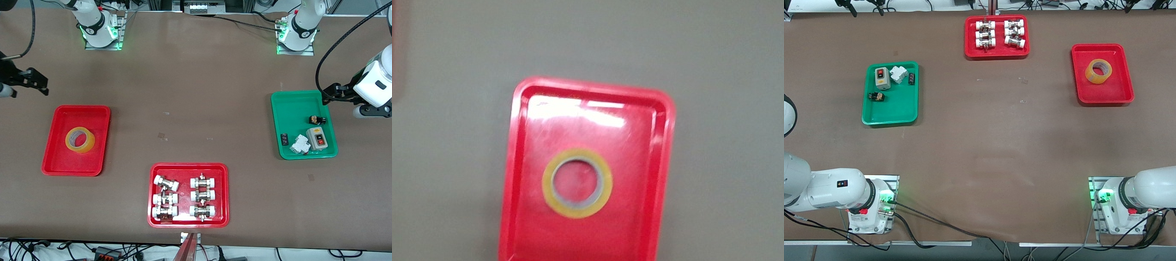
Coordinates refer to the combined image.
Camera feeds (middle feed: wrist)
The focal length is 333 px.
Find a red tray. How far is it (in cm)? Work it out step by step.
Position in the image: (535, 244)
Edge pixels: (505, 175), (665, 191)
Apparent size = √((665 − 505)² + (191 − 175)²) = 161 px
True size ≈ 26.6 cm
Distance from the camera = focal length × true size / apparent size = 333 × 26.6 / 161 = 55.0 cm
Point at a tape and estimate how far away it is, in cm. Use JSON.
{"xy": [577, 182], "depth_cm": 57.4}
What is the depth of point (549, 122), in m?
0.564
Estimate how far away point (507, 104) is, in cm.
56.1
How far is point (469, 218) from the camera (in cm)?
57.9
